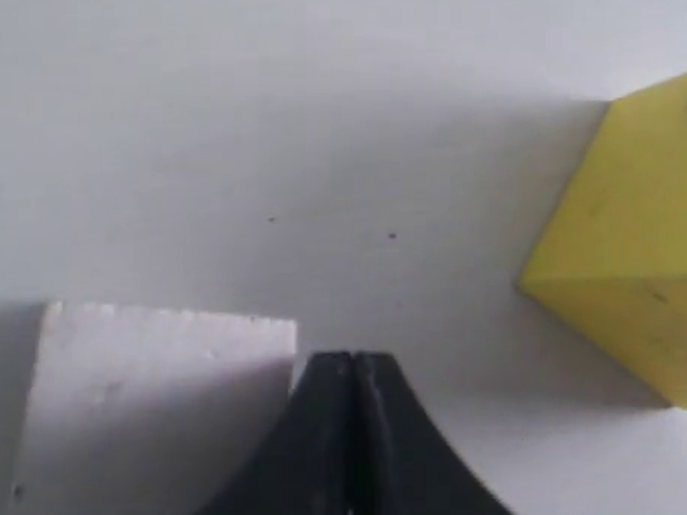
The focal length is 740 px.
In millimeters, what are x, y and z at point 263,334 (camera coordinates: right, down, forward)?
(-13, 12, 122)

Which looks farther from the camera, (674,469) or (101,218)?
(674,469)

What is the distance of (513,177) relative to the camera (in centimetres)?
18.8

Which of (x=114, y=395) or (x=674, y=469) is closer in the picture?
(x=114, y=395)

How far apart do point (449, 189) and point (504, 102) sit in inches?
1.14

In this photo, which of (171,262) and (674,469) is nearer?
(171,262)

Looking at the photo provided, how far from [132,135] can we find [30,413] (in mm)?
65

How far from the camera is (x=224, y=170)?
0.16 m

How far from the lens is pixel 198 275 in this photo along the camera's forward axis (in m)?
0.16

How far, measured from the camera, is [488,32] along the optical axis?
0.19m

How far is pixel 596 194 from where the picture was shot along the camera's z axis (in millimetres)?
177

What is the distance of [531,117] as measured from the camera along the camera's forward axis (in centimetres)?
19.1

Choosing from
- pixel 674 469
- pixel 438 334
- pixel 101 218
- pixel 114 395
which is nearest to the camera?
pixel 114 395

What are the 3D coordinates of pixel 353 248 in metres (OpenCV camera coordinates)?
(0.002, -0.002, 0.171)

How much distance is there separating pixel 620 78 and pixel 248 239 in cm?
11.5

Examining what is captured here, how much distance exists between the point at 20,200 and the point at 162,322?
0.05 meters

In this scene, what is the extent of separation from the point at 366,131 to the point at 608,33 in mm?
80

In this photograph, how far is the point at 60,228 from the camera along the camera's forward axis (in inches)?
5.82

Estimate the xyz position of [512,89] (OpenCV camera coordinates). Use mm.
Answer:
(44, -44, 189)

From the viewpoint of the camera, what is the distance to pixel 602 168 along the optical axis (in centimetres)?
18.3

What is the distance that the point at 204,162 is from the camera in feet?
0.52

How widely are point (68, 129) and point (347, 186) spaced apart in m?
0.06

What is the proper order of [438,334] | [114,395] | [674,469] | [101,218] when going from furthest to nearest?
[674,469]
[438,334]
[101,218]
[114,395]
